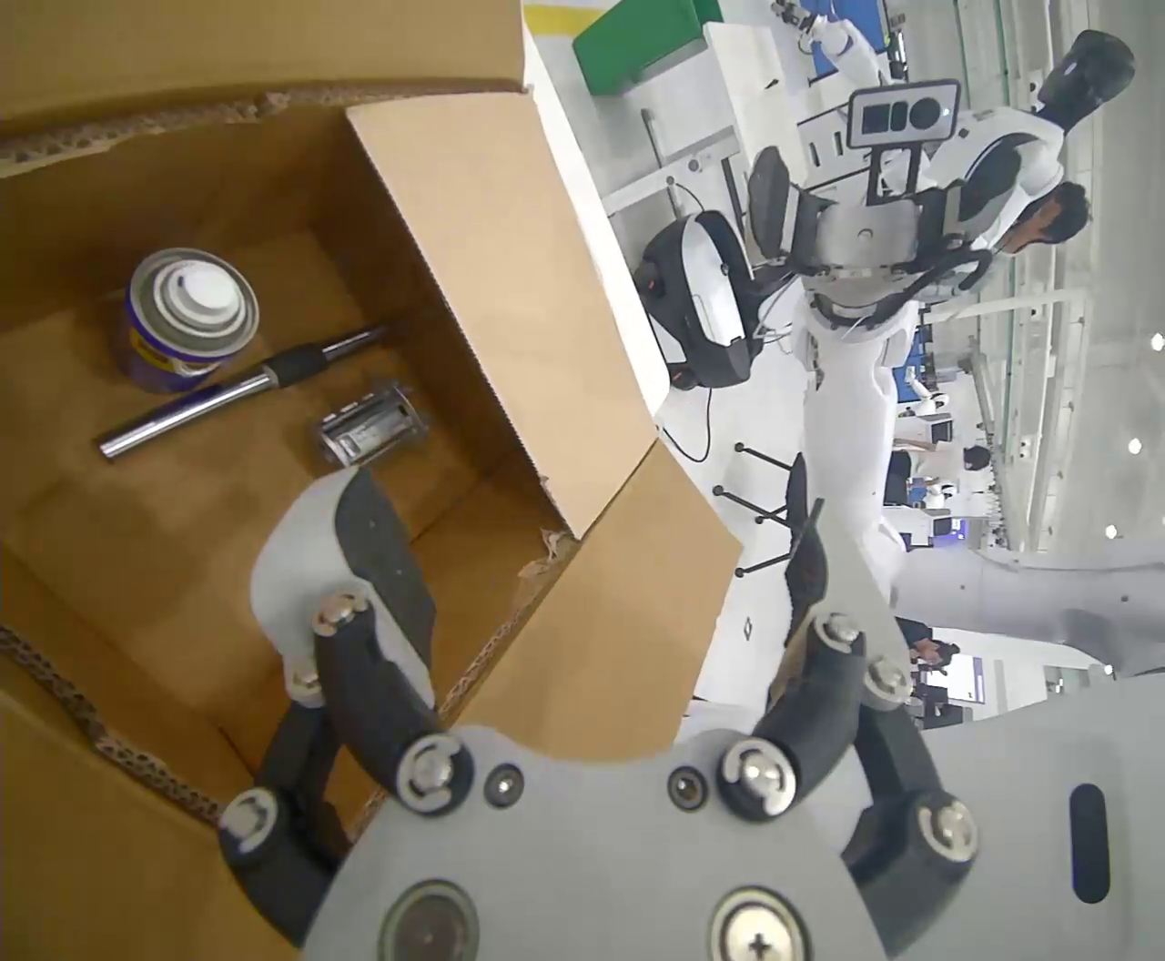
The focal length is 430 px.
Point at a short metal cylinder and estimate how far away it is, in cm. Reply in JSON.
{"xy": [371, 434], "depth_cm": 27.8}
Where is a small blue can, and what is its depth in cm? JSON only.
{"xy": [187, 318], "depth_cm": 17.8}
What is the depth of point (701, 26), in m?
1.301
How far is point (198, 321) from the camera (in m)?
0.181
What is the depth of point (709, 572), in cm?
32.5
